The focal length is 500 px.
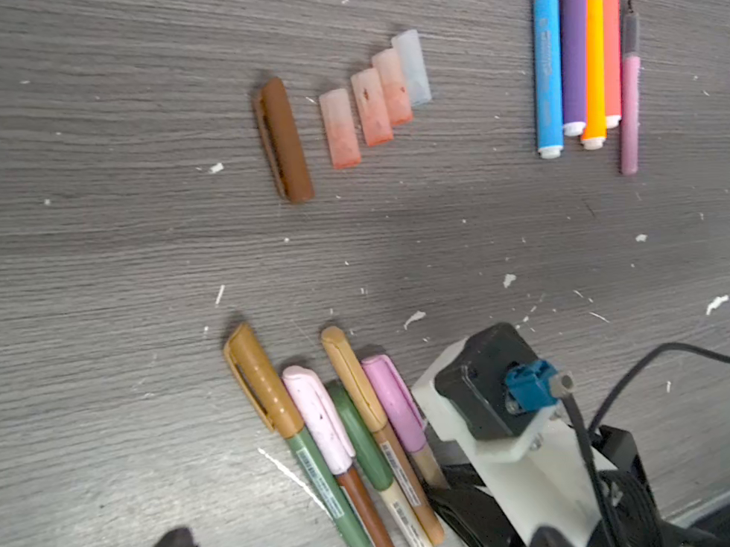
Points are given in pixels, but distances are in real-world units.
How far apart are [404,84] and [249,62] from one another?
0.084m

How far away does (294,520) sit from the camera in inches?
10.25

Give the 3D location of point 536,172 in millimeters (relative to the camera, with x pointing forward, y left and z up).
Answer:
(340, -116, 64)

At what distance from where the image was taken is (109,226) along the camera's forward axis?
8.72 inches

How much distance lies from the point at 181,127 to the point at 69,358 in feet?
0.359

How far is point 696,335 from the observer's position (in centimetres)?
42.2

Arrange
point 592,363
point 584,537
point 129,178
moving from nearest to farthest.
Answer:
1. point 584,537
2. point 129,178
3. point 592,363

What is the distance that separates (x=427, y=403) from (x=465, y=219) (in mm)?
137

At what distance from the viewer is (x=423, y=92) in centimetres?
28.3

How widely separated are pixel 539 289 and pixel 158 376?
0.798 feet

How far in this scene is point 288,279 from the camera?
0.849ft

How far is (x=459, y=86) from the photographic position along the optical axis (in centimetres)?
31.0

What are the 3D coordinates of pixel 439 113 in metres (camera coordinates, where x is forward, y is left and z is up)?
(0.303, -0.045, 0.091)

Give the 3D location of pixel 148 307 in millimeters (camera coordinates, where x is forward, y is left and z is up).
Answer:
(228, 100, -15)

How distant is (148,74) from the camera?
229 millimetres

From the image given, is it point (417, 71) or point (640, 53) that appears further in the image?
point (640, 53)

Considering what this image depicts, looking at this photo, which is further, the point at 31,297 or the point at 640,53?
the point at 640,53

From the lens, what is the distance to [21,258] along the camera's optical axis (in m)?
0.206

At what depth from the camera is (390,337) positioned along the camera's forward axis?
0.287m

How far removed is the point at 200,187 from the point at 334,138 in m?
0.072

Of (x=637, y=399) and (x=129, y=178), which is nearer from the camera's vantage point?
(x=129, y=178)

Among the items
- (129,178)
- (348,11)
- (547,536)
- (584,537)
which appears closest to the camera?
(547,536)

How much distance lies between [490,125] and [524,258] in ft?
0.276
